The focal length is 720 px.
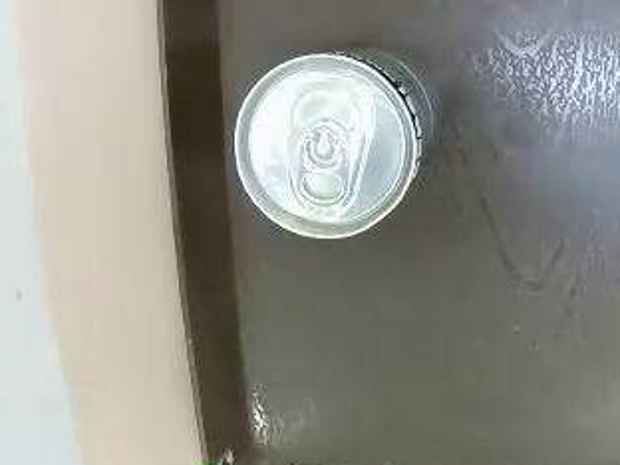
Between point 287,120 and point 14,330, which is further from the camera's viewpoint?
point 14,330

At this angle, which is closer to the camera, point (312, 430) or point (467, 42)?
point (467, 42)

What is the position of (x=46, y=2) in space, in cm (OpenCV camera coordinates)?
(-13.2, -11.3, 33.1)

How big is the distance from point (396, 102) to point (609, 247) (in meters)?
0.16

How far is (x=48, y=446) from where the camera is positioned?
446 millimetres

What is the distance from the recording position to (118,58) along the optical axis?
33.1 cm

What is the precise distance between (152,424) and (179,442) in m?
0.02

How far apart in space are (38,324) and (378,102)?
294 mm

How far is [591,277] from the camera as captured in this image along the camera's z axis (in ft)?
1.03

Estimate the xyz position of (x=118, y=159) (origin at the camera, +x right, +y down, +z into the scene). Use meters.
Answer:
(-0.095, -0.036, 0.346)

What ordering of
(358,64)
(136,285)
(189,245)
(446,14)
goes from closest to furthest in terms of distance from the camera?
(358,64)
(446,14)
(189,245)
(136,285)

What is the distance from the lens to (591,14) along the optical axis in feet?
0.92

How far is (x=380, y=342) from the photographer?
0.34m

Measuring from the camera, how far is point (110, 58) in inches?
13.06

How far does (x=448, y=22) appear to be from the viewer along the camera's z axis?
295 millimetres

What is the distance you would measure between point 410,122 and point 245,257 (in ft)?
0.55

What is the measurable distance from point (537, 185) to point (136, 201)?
191 millimetres

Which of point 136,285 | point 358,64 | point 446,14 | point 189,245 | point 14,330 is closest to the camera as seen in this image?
point 358,64

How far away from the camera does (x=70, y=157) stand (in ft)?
1.15

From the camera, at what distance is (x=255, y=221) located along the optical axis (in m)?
0.34

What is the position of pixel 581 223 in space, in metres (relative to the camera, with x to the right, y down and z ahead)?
(0.121, -0.004, 0.307)

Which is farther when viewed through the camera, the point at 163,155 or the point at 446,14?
the point at 163,155

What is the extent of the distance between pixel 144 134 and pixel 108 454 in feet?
0.63
